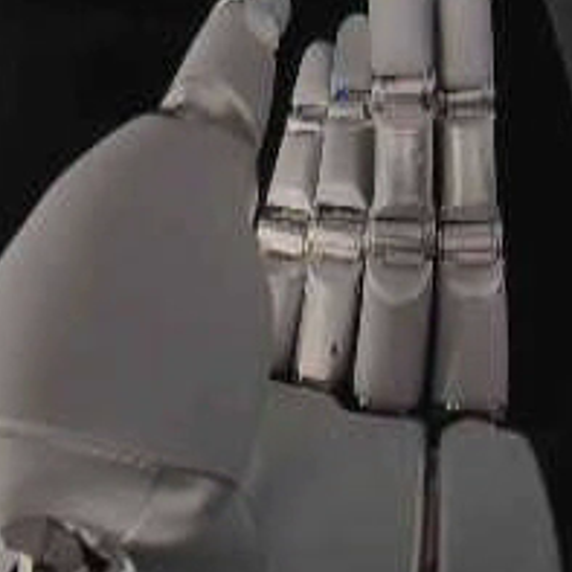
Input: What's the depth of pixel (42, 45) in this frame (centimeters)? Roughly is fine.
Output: 74 centimeters.
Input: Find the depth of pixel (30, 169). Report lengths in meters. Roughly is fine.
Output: 0.73 meters.
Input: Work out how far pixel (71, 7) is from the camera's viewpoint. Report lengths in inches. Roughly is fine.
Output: 29 inches.
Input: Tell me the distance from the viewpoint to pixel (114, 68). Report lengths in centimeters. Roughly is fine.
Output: 69 centimeters.
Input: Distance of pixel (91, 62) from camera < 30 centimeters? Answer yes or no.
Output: No.
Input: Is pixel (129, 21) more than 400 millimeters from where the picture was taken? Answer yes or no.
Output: Yes.
